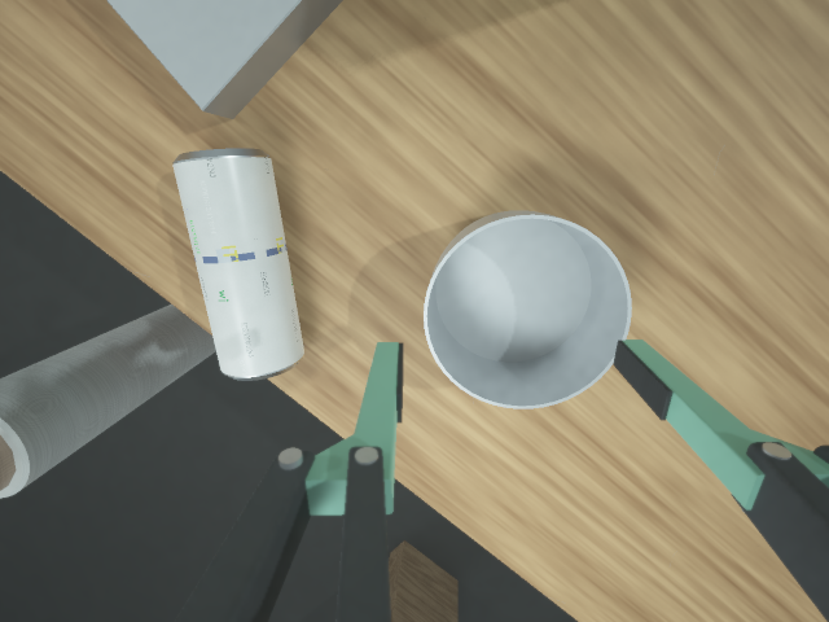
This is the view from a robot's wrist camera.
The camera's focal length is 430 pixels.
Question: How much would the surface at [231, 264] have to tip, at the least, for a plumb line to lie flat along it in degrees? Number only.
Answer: 77

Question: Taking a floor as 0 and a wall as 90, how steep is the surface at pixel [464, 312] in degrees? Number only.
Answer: 0

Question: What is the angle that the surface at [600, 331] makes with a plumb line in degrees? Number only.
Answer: 1

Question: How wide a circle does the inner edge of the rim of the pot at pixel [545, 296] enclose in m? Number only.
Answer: 0.102

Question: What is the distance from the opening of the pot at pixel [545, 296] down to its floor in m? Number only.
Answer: 0.056

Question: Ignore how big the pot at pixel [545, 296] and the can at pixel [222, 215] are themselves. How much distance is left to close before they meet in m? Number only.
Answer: 0.086

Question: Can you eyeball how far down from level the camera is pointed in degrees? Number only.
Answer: 72

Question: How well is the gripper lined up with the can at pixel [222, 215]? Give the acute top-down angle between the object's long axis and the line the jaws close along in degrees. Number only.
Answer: 85

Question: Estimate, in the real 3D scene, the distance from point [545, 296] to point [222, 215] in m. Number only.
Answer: 0.198

